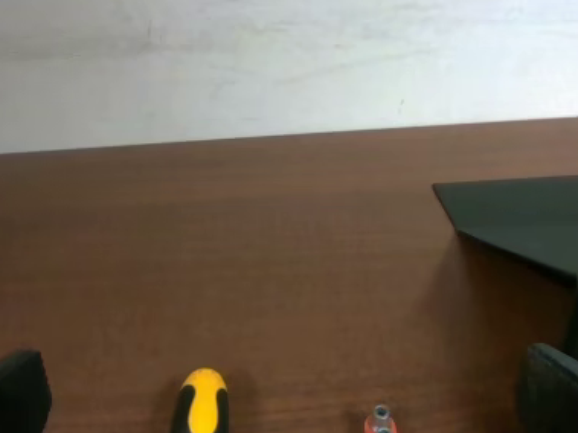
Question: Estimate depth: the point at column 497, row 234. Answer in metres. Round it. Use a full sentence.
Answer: The distance between the lens and the point at column 497, row 234 is 0.41 metres.

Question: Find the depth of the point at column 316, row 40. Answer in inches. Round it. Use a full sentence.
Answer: The point at column 316, row 40 lies at roughly 22 inches from the camera.

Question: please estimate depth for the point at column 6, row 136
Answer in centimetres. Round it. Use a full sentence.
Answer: From the viewpoint of this photo, the point at column 6, row 136 is 60 centimetres away.

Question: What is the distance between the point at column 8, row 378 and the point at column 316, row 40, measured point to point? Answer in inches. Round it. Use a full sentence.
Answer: The estimated distance from the point at column 316, row 40 to the point at column 8, row 378 is 21 inches.

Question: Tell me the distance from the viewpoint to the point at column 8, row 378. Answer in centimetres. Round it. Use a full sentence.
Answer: In this image, the depth of the point at column 8, row 378 is roughly 8 centimetres.

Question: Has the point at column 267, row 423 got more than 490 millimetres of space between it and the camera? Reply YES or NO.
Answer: NO.

